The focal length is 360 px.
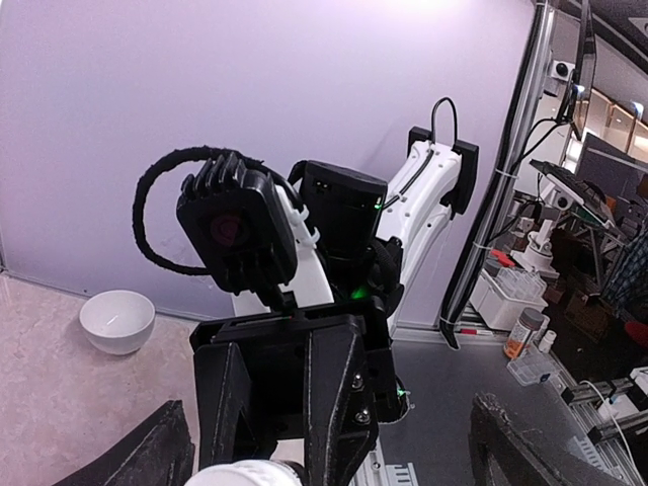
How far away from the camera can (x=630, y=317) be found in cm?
216.8

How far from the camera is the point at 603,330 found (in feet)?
7.371

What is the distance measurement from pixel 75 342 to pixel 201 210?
0.519m

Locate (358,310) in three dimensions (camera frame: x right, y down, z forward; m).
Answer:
(0.016, 0.031, 0.164)

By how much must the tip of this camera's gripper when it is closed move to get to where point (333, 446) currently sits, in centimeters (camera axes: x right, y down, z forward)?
(0.1, 1.6, 1.2)

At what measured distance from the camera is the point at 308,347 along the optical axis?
5.46 inches

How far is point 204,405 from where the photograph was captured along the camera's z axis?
12.3cm

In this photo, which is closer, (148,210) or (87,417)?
(87,417)

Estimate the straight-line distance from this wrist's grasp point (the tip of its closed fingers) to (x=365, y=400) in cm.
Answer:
5.5

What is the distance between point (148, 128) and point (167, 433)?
0.567 meters

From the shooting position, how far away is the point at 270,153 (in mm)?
565

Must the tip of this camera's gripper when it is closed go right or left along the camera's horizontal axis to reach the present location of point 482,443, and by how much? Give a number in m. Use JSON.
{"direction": "right", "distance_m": 0.043}

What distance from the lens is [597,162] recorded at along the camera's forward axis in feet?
9.981

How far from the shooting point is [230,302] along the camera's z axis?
671 millimetres

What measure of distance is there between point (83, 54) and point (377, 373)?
0.653 meters

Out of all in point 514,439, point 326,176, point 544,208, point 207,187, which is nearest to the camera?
point 514,439

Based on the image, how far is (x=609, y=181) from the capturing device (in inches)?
113.93

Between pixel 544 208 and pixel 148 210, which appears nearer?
pixel 148 210

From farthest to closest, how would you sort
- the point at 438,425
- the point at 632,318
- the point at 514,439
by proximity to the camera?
1. the point at 632,318
2. the point at 438,425
3. the point at 514,439

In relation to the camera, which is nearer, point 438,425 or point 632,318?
point 438,425

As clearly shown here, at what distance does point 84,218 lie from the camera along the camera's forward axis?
1.888 ft

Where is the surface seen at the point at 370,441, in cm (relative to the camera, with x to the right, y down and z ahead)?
(2.0, 8.8, 14.1)

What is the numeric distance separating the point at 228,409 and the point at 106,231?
0.607m

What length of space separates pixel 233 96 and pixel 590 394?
88.3cm

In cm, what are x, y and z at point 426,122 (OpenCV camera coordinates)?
(17.0, -20.4, 56.3)

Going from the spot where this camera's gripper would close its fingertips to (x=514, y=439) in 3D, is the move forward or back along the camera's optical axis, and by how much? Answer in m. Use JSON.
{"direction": "back", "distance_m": 0.027}

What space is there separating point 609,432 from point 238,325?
702 millimetres
